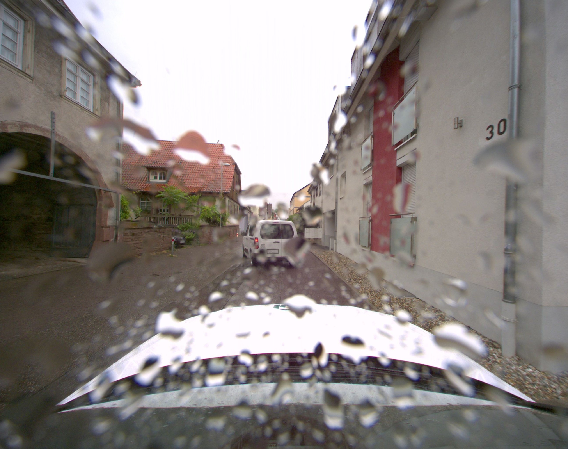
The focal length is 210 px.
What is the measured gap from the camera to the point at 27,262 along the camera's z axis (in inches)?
270

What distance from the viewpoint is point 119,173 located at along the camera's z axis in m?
8.43

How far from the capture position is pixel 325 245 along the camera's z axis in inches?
724

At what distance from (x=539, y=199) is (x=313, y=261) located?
7.30m

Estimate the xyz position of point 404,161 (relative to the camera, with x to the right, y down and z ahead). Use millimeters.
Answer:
(2889, -1526, 5281)

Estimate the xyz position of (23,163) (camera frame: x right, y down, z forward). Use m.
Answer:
(-9.65, -2.17, 7.76)

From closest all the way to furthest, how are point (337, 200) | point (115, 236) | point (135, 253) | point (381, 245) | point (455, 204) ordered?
1. point (455, 204)
2. point (381, 245)
3. point (115, 236)
4. point (135, 253)
5. point (337, 200)

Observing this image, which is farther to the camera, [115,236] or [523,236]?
[115,236]

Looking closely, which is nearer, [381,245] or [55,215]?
[381,245]

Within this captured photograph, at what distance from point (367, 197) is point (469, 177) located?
4873 mm

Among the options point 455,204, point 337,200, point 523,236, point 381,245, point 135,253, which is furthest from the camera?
point 337,200

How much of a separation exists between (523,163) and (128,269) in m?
9.16

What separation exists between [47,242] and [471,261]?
12492 millimetres

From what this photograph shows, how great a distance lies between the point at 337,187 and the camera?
1277 centimetres

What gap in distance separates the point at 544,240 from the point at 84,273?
9.56 metres

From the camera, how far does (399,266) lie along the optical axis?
5374 millimetres

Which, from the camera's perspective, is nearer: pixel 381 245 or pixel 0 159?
pixel 381 245

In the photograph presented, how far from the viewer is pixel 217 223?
1731cm

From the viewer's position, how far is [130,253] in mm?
8990

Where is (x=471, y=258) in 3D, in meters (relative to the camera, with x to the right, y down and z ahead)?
(2.79, 0.53, 3.24)

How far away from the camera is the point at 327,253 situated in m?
11.7

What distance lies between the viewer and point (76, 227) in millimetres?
7720

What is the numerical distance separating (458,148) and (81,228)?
1121 centimetres
